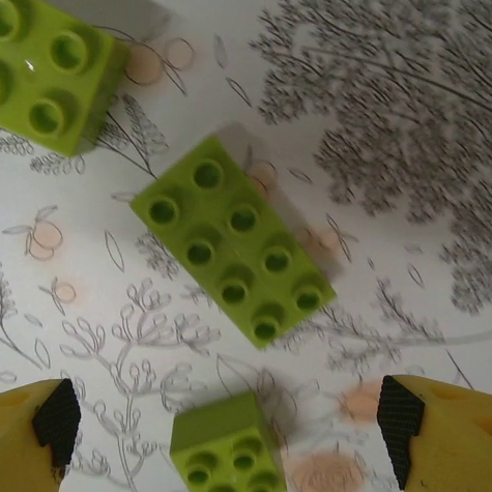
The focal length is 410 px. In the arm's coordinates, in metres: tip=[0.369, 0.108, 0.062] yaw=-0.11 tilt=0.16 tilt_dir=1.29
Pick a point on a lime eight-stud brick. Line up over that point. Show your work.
Lime eight-stud brick: pixel (232, 243)
Going straight down, the gripper lands at: (224, 325)
Gap right in the picture ≈ 0.003 m
Gap up in the picture ≈ 0.027 m
Picture right, in the arm's axes = (cos(yaw), sin(yaw)) = (cos(-0.11), sin(-0.11)) = (0.994, -0.110)
Picture up, in the arm's axes = (-sin(yaw), cos(yaw)) = (0.110, 0.994)
Move = gap right × picture right + gap up × picture up = 0.003 × (0.994, -0.110) + 0.027 × (0.110, 0.994) = (0.006, 0.027) m
New position = tip + move = (0.369, 0.108) + (0.006, 0.027) = (0.375, 0.135) m
Length of the move = √(0.006² + 0.027²) = 0.028 m
Lined up before the move (within 0.02 m)? 0.028 ≥ 0.02, so no
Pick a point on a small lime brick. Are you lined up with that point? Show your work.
Small lime brick: pixel (227, 445)
Going straight down, the gripper lands at: (224, 325)
Gap right in the picture ≈ 0.000 m
Gap up in the picture ≈ -0.040 m
Picture right, in the arm's axes = (cos(yaw), sin(yaw)) = (cos(-0.11), sin(-0.11)) = (0.994, -0.110)
Picture up, in the arm's axes = (-sin(yaw), cos(yaw)) = (0.110, 0.994)
Move = gap right × picture right + gap up × picture up = 0.000 × (0.994, -0.110) + (-0.040) × (0.110, 0.994) = (-0.004, -0.040) m
New position = tip + move = (0.369, 0.108) + (-0.004, -0.040) = (0.365, 0.068) m
Length of the move = √((-0.004)² + (-0.040)²) = 0.040 m
Lined up (within 0.02 m)? 0.040 ≥ 0.02, so no
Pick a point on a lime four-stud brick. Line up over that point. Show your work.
Lime four-stud brick: pixel (35, 73)
Going straight down, the gripper lands at: (224, 325)
Gap right in the picture ≈ -0.044 m
Gap up in the picture ≈ 0.073 m
Picture right, in the arm's axes = (cos(yaw), sin(yaw)) = (cos(-0.11), sin(-0.11)) = (0.994, -0.110)
Picture up, in the arm's axes = (-sin(yaw), cos(yaw)) = (0.110, 0.994)
Move = gap right × picture right + gap up × picture up = -0.044 × (0.994, -0.110) + 0.073 × (0.110, 0.994) = (-0.036, 0.077) m
New position = tip + move = (0.369, 0.108) + (-0.036, 0.077) = (0.333, 0.185) m
Length of the move = √((-0.036)² + 0.077²) = 0.085 m
Lined up before the move (within 0.02 m)? 0.085 ≥ 0.02, so no
